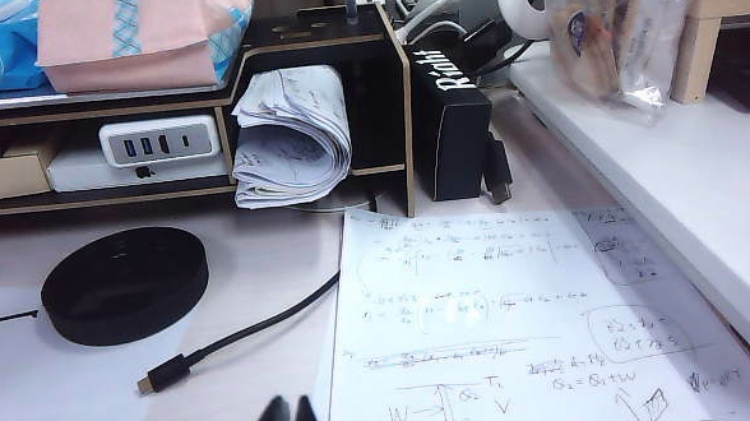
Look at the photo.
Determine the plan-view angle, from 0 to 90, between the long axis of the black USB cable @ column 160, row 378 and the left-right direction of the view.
19 deg

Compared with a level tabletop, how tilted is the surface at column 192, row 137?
81 deg

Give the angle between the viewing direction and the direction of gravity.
58 deg

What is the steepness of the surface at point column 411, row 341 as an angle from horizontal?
1 deg

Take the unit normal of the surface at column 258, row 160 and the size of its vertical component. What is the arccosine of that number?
18 deg

